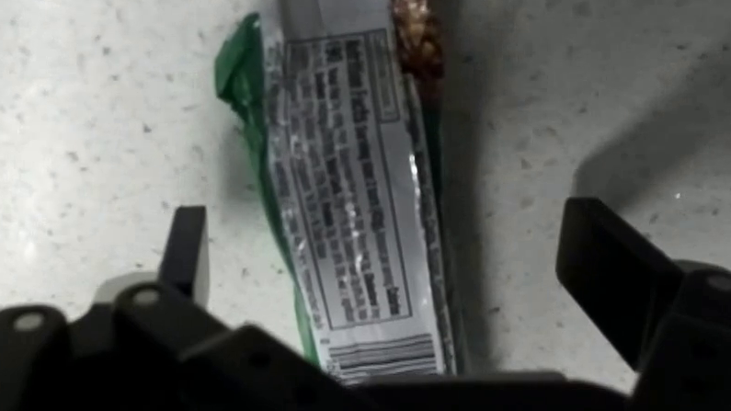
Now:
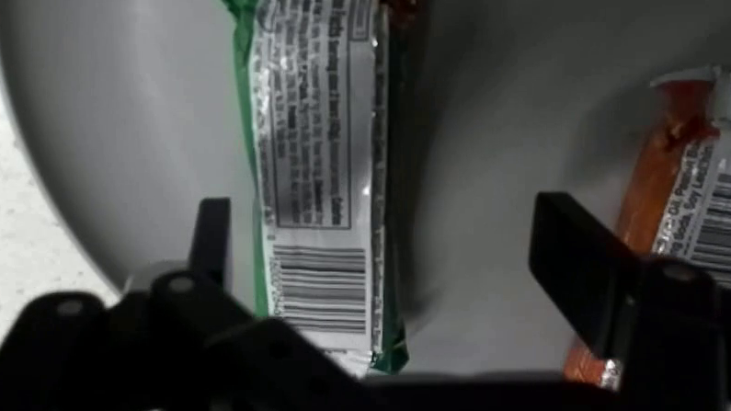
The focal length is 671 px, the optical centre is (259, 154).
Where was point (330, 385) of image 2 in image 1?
on the gripper
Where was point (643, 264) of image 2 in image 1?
on the gripper
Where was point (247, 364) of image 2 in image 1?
on the gripper
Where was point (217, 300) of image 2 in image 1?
on the gripper
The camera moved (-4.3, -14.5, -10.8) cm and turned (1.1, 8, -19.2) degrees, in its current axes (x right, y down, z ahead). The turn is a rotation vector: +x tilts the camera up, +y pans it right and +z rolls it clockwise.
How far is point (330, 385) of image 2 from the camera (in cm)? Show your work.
In image 1: it moves with the camera, so can't triangulate
Depth ≈ 8.4 cm
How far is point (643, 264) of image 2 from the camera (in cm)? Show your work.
In image 1: it moves with the camera, so can't triangulate
Depth ≈ 12.5 cm
